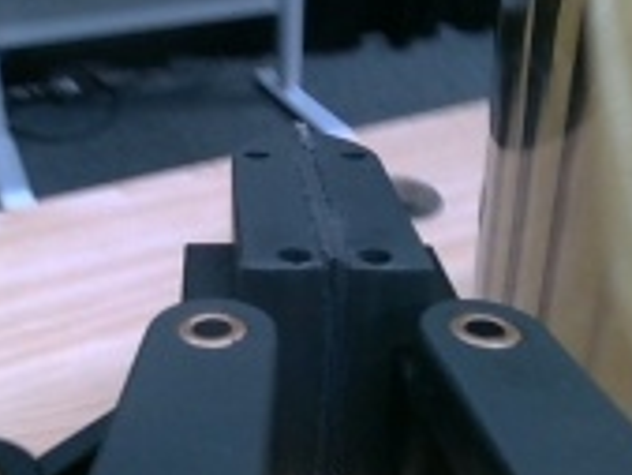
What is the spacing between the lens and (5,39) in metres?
1.654

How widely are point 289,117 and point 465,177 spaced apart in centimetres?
147.3

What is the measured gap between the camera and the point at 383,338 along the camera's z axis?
8.4cm

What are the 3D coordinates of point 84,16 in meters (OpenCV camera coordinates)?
(-0.516, -0.490, 1.720)

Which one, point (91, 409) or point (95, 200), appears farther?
point (95, 200)

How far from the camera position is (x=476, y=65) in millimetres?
2273

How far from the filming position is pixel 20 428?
32.2 cm

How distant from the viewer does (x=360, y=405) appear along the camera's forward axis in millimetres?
86

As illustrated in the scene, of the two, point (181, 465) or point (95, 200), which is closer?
point (181, 465)

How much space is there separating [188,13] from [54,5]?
0.315m

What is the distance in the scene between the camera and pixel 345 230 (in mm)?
90

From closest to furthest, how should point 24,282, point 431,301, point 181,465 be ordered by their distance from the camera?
point 181,465, point 431,301, point 24,282

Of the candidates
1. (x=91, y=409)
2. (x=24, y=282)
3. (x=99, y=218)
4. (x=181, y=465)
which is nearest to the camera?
(x=181, y=465)

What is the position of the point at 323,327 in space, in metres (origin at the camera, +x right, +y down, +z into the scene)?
(0.000, 0.009, 0.084)

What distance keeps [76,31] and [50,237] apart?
1.433 m

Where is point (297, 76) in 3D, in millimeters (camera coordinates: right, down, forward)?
(-50, -400, 1990)

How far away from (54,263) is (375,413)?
0.354 m

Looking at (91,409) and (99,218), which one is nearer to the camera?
(91,409)

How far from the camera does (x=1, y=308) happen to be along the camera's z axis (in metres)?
0.379

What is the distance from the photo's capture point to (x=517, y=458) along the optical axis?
0.200ft

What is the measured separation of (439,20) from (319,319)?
2407 mm

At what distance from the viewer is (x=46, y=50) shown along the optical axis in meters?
1.965

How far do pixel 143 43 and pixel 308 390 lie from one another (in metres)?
2.111
